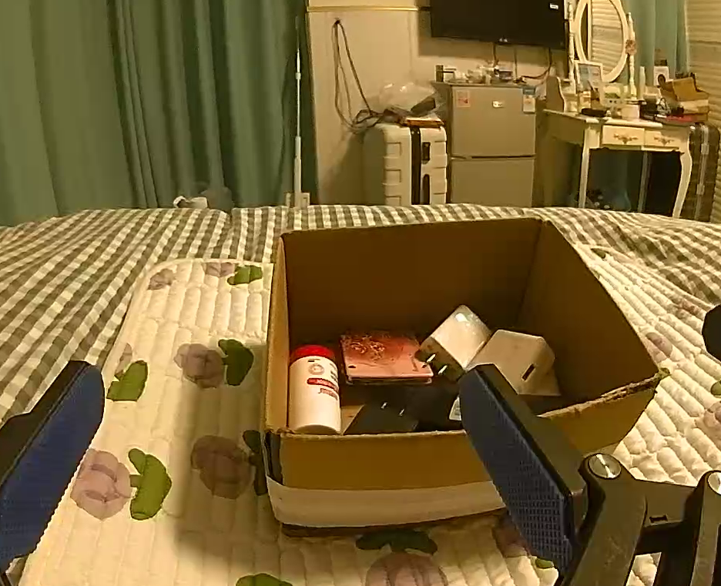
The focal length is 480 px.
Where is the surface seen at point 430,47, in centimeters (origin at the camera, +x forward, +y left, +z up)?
(201.5, -37.1, 113.9)

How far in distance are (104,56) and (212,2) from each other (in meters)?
0.580

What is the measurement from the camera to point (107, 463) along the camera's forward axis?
24.8cm

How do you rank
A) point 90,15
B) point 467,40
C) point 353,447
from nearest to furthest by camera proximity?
point 353,447 < point 90,15 < point 467,40

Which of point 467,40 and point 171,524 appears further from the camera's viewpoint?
point 467,40

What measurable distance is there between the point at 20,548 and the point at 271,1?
92.19 inches

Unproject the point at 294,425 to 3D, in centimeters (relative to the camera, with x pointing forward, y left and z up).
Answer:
(30.4, 4.1, -8.8)

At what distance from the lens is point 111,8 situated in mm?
1700

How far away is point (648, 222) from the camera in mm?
610

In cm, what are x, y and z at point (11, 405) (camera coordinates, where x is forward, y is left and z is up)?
(22.5, 20.6, -7.6)

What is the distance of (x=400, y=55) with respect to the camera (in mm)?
2020

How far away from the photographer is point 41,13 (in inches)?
44.07

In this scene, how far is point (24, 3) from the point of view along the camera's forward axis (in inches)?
39.19

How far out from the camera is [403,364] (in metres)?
0.367

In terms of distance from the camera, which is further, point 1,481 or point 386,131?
point 386,131

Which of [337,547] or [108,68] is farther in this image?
[108,68]

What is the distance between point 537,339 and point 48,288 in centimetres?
39.8

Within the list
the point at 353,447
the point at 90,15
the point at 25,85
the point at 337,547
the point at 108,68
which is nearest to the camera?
the point at 353,447

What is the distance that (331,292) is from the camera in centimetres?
38.2

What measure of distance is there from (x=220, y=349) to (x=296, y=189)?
1.871m

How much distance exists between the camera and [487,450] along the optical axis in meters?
0.103

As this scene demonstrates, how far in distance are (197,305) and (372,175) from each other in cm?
170.0

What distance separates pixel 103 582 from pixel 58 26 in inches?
70.75
